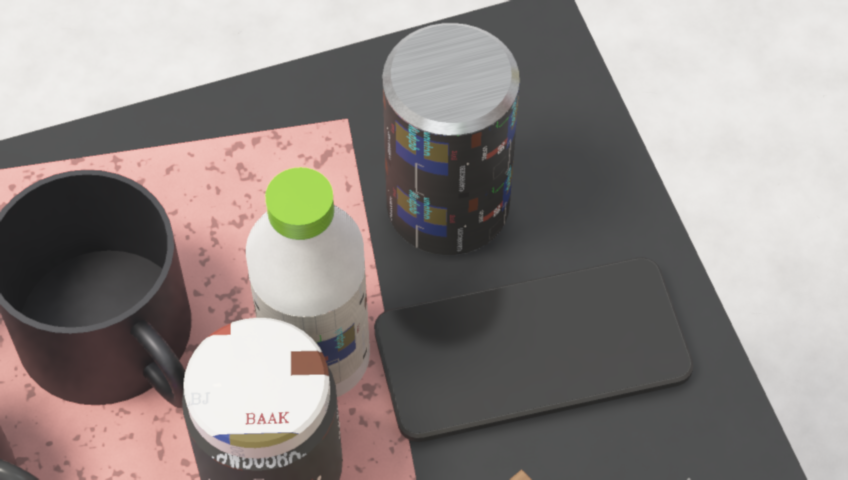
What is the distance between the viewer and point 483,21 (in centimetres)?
104.2

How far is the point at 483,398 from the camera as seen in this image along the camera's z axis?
0.911 m

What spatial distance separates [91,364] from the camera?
879 mm

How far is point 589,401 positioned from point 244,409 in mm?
193

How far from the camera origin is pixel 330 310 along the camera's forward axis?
842 millimetres

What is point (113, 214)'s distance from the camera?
92.7 centimetres

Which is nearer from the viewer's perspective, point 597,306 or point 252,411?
point 252,411

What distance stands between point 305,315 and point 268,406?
0.169ft

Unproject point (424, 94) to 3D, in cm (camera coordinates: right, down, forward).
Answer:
(0.0, -6.9, 86.7)

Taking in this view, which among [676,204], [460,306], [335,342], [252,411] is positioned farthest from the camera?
[676,204]

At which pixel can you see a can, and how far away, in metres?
(449, 137), 0.862 metres

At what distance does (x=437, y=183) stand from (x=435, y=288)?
0.076 meters

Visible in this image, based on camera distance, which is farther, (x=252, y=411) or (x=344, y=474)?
(x=344, y=474)

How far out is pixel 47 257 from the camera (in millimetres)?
942

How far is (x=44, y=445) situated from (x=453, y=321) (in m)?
0.215

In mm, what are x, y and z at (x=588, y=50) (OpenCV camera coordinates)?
(93, -107, 1032)

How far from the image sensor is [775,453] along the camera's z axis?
0.905 meters

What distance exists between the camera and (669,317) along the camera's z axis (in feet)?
3.066

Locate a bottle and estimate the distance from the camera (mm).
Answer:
(312,270), 819 mm
